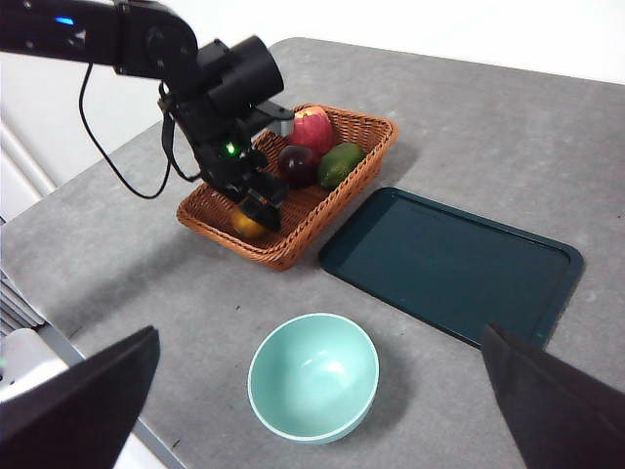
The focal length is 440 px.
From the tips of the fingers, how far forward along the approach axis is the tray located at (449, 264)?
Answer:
14.0 inches
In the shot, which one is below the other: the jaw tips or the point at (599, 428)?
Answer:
the point at (599, 428)
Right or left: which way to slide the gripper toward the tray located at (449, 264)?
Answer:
right
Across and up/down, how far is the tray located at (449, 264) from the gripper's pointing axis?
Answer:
5.9 inches to the right and 5.7 inches down
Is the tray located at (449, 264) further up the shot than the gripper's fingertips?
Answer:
yes
